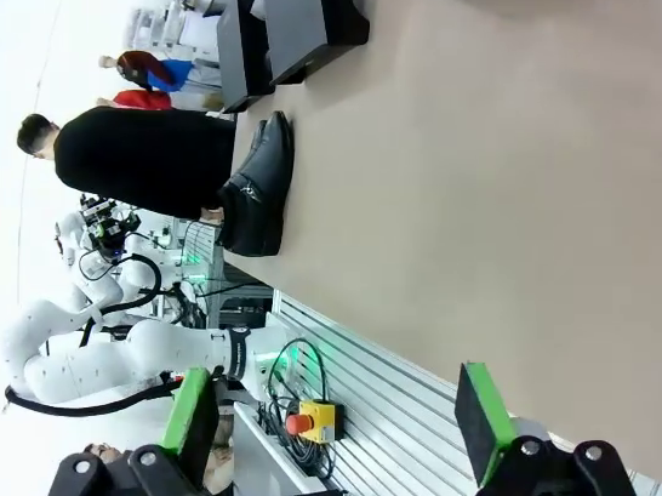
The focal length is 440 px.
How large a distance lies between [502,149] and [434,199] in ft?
0.312

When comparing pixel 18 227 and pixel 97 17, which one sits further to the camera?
pixel 97 17

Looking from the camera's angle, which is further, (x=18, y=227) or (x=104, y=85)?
(x=104, y=85)

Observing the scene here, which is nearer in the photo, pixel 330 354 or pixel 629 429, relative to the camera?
pixel 629 429

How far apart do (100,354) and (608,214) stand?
3.238ft

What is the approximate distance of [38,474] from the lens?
262.8 cm

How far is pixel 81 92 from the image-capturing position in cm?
430.0

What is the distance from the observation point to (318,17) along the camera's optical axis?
537 mm

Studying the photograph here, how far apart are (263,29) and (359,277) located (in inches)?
25.04

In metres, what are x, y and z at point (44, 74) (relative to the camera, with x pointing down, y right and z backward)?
(-2.051, -3.343, -4.082)

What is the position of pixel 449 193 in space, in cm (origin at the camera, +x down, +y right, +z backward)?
(-5.1, 11.1, -40.1)

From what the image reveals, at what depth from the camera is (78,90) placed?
4.282 meters

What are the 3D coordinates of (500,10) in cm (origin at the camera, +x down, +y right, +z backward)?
(-21.8, 15.6, -34.1)

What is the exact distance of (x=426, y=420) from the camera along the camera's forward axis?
593mm

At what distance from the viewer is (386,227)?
19.39 inches

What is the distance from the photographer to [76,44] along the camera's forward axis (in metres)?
4.286

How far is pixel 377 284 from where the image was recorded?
0.500 meters

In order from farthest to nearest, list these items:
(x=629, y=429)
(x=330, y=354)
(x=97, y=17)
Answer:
(x=97, y=17) → (x=330, y=354) → (x=629, y=429)

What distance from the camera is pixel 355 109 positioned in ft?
1.890

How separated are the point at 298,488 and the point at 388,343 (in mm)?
557

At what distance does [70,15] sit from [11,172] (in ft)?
7.017

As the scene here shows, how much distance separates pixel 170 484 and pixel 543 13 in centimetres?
38.9

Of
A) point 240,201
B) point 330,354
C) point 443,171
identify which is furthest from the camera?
point 330,354
